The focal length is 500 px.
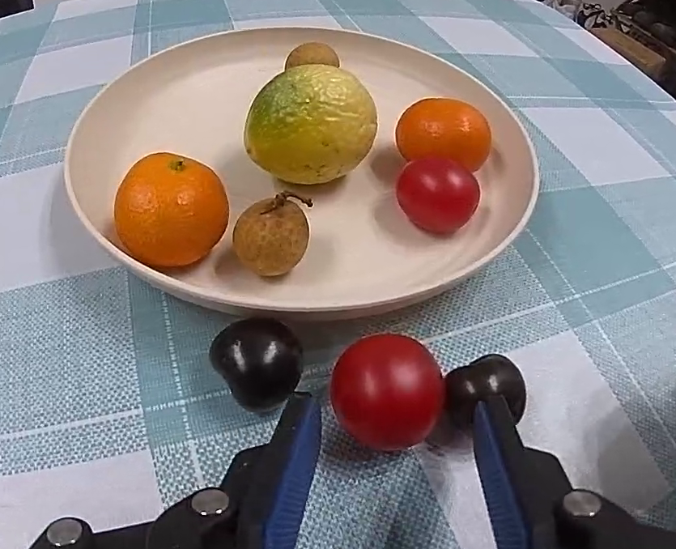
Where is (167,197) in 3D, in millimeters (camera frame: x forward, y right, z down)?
(188, -68, -30)

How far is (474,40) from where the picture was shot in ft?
1.408

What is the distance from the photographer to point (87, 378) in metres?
0.179

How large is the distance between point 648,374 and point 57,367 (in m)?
0.266

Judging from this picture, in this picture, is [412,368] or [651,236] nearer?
[412,368]

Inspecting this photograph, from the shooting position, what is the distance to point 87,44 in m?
0.364

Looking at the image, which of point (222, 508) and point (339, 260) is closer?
point (222, 508)

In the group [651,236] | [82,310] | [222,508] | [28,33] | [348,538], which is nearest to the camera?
[222,508]

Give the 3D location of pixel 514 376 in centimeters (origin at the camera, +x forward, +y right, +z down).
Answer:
(16.8, 6.3, 3.7)

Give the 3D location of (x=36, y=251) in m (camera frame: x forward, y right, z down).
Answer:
(0.217, -0.152, -0.012)

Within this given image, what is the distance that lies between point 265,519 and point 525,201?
196 mm

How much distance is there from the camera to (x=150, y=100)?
28.0 cm

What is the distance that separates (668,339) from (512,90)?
24.3 cm

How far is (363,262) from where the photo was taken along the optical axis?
0.743ft

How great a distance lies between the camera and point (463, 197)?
0.728 ft

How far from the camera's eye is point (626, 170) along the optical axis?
0.316 metres

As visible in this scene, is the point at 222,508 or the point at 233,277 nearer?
the point at 222,508

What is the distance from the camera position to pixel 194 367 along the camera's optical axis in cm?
18.9

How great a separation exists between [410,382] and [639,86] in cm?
47.8

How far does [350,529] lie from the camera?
15.3 centimetres

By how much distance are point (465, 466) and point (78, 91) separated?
1.137ft

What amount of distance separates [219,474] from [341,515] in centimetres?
4.4

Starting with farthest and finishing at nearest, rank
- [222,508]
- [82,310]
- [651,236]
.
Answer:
[651,236] → [82,310] → [222,508]
